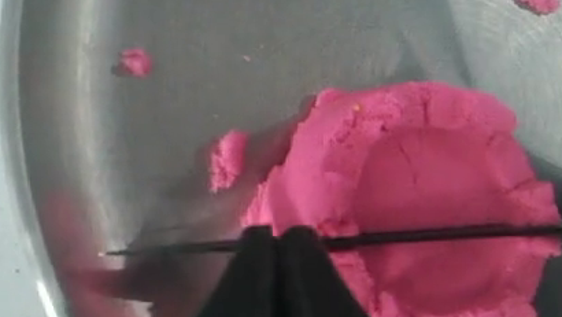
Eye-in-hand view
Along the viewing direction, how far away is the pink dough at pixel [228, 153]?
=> about 168 mm
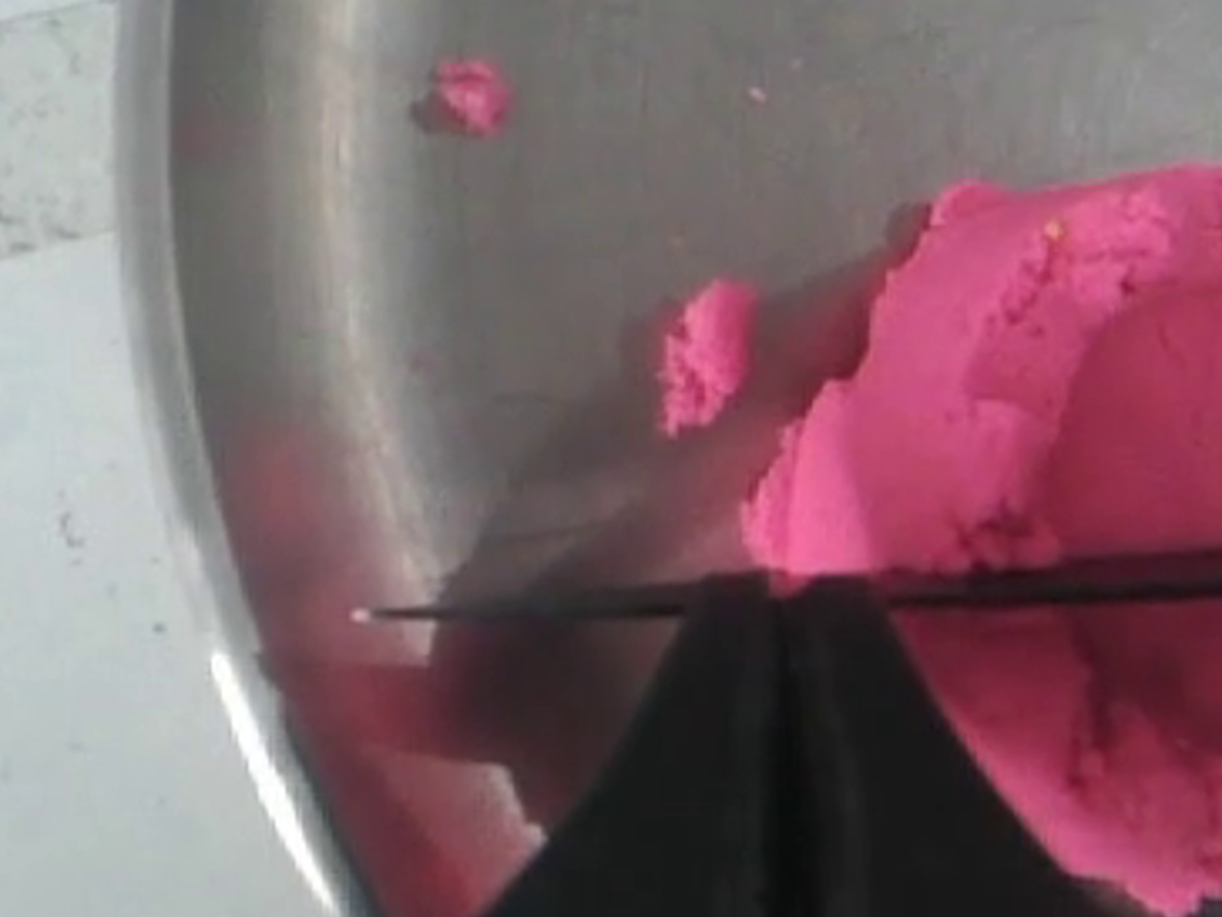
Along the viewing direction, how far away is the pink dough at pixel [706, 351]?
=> about 158 mm
